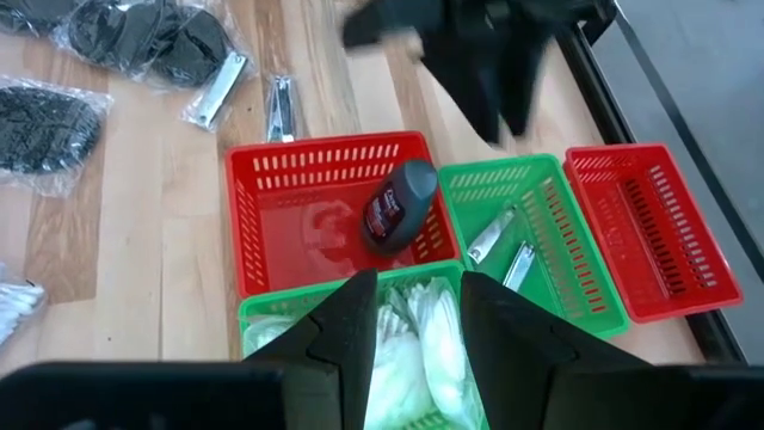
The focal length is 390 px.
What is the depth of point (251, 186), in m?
0.307
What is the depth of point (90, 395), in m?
0.035
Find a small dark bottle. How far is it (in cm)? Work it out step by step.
Location: (396, 208)
Endpoints: (377, 190), (423, 222)
Span in the image = √((423 - 377)² + (222 - 190)²) = 56 px
Physical span ≈ 3.8 cm
Distance from the camera = focal length · physical span / span in the image = 390 · 3.8 / 56 = 26.5 cm
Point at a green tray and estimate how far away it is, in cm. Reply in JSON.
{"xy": [568, 286], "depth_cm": 32.9}
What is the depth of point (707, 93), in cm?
188.7
